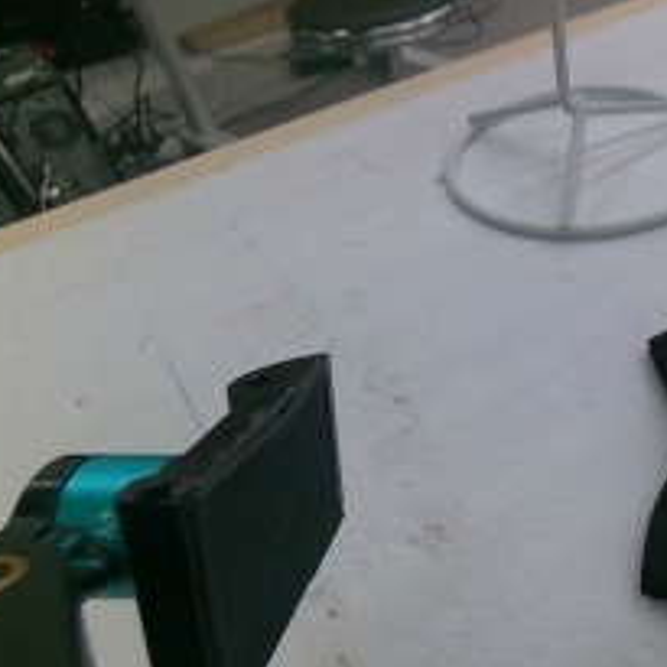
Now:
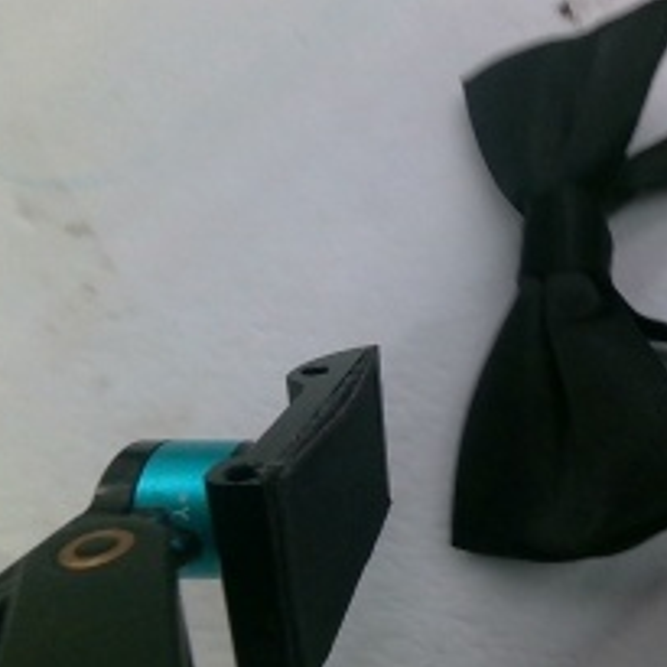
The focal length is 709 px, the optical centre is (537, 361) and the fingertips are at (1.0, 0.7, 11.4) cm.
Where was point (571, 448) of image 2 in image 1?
out of view
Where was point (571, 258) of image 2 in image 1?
out of view
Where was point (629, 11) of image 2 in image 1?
out of view
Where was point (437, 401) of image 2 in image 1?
[628, 512]
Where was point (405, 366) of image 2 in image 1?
[608, 492]
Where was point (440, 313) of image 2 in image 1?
[630, 463]
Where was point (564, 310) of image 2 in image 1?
out of view
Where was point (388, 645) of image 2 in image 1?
[593, 658]
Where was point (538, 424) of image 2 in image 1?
out of view
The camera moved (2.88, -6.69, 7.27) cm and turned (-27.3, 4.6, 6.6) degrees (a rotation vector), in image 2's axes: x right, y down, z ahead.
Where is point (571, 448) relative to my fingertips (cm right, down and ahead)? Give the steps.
In image 1: out of view, so can't triangulate
Estimated depth ≈ 12.0 cm
Right of the camera = (x - centre x) · depth / focal length = (571 - 537) · 12.0 / 709 = 0.6 cm
Down from the camera = (y - centre y) · depth / focal length = (448 - 361) · 12.0 / 709 = 1.5 cm
Offset = (right, down, depth) - fingertips = (0.6, 1.5, 12.0) - (1.0, 0.7, 11.4) = (-0.4, 0.8, 0.6) cm
Would closing now pinch that exact spot? yes
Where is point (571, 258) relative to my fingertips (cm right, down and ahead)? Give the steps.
In image 1: out of view, so can't triangulate
Estimated depth ≈ 13.0 cm
Right of the camera = (x - centre x) · depth / focal length = (571 - 537) · 13.0 / 709 = 0.6 cm
Down from the camera = (y - centre y) · depth / focal length = (258 - 361) · 13.0 / 709 = -1.9 cm
Offset = (right, down, depth) - fingertips = (0.6, -1.9, 13.0) - (1.0, 0.7, 11.4) = (-0.4, -2.6, 1.6) cm
Would closing now pinch that exact spot? no
